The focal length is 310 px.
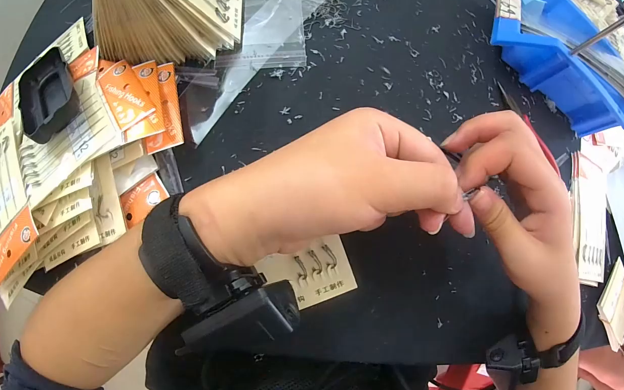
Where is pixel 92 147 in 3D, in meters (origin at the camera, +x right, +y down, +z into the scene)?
(-0.152, -0.038, 0.176)

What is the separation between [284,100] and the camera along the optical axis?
0.760 ft

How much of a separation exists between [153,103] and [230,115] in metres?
0.060

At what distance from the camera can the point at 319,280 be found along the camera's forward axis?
0.714ft

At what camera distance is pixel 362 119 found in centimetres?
15.9

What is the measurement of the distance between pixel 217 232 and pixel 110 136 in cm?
12.0

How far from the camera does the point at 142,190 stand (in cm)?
21.1

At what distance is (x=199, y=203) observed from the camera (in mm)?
140

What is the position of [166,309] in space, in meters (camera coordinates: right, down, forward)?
(-0.081, 0.062, 0.151)

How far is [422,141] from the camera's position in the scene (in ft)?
0.531

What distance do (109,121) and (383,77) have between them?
0.707ft

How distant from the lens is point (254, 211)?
13.7 cm

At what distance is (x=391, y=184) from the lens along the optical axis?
131 millimetres

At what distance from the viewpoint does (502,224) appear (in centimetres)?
15.9

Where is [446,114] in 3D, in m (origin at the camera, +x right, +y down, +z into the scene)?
(0.116, -0.072, 0.248)
